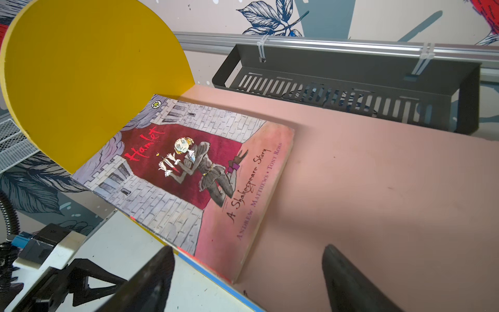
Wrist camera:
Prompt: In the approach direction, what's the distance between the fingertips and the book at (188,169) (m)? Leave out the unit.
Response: 0.080

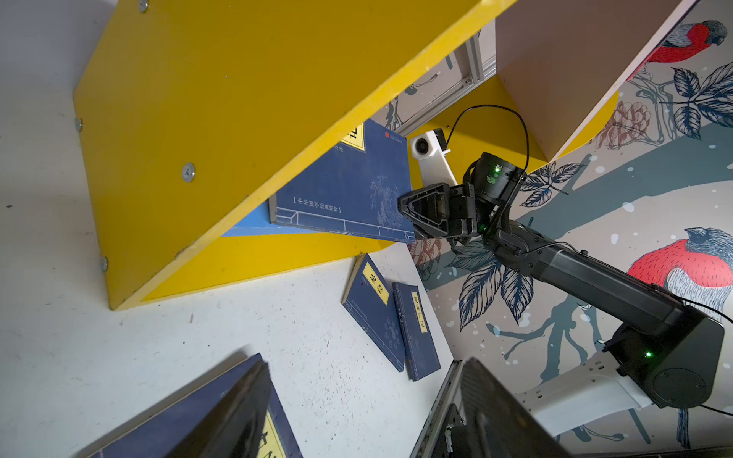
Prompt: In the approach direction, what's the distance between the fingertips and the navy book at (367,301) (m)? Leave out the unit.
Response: 0.315

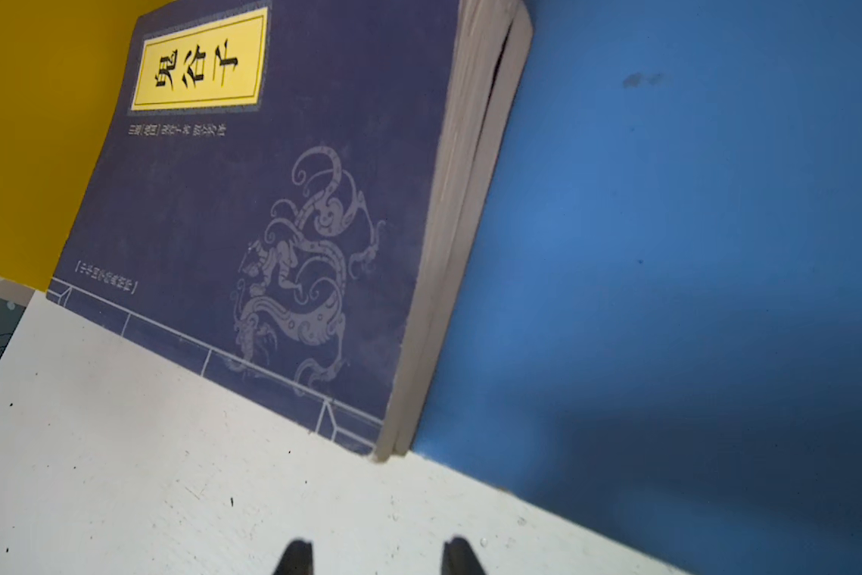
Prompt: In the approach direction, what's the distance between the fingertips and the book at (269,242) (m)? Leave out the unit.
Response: 0.083

